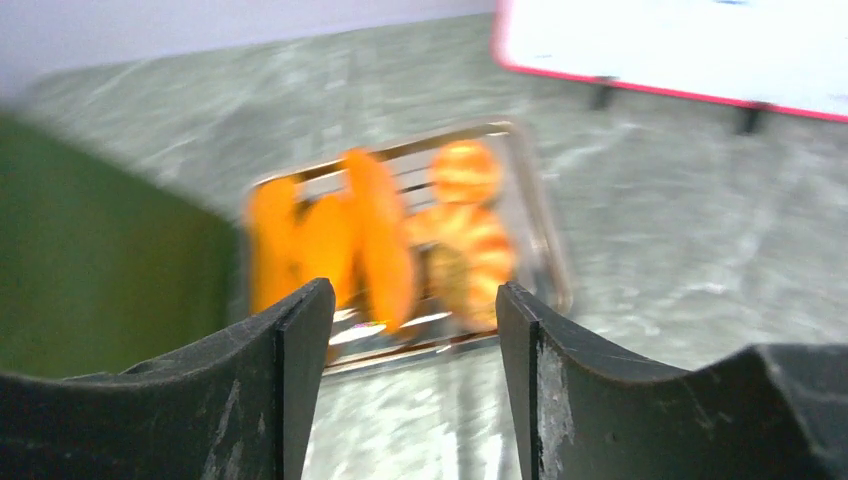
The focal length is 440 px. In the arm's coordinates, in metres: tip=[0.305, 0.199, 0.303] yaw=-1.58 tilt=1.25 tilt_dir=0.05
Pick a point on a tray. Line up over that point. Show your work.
Tray: pixel (360, 347)
Going straight down, the gripper lands at: (478, 369)
Offset right in the image ≈ -0.120 m
Offset up in the image ≈ 0.023 m
Image right, in the arm's axes = (cos(yaw), sin(yaw)) = (cos(-1.58), sin(-1.58)) = (-0.009, -1.000)
Image up, in the arm's axes = (-sin(yaw), cos(yaw)) = (1.000, -0.009)
Move = offset right · image right + offset up · image up = -0.120 · (-0.009, -1.000) + 0.023 · (1.000, -0.009) = (0.024, 0.120) m
Goal = tip + move = (0.305, 0.199) + (0.024, 0.120) = (0.329, 0.319) m
Distance to move = √(0.024² + 0.120²) = 0.122 m
Already lined up (within 0.02 m)? 0.122 ≥ 0.02, so no
